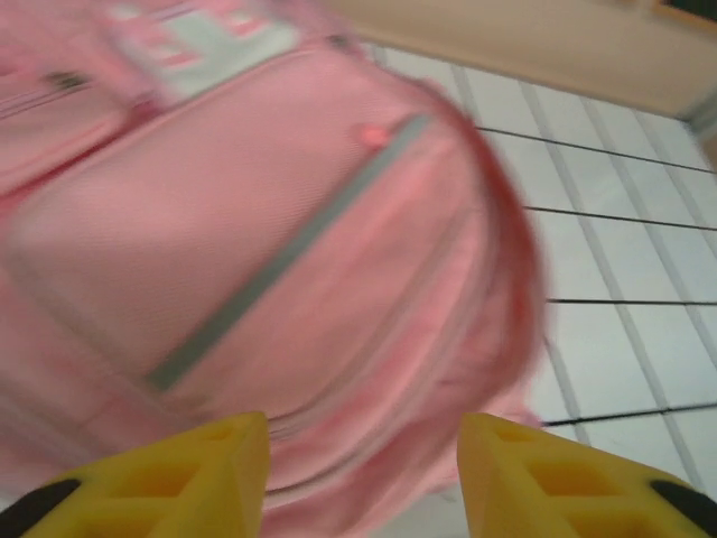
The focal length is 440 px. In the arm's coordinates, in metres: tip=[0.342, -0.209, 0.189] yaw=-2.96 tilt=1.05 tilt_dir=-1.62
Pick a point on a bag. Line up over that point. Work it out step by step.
Bag: pixel (281, 258)
Going straight down, the gripper lands at: (278, 476)
Error right in the picture ≈ -0.008 m
Error up in the picture ≈ 0.088 m
Picture right, in the arm's axes = (cos(yaw), sin(yaw)) = (cos(-2.96), sin(-2.96)) = (-0.984, -0.181)
Picture up, in the arm's axes = (-sin(yaw), cos(yaw)) = (0.181, -0.984)
Move = error right × picture right + error up × picture up = -0.008 × (-0.984, -0.181) + 0.088 × (0.181, -0.984) = (0.024, -0.085) m
New position = tip + move = (0.342, -0.209) + (0.024, -0.085) = (0.366, -0.294) m
Distance to move = √(0.024² + (-0.085)²) = 0.088 m
Already lined up (within 0.02 m)? 0.088 ≥ 0.02, so no
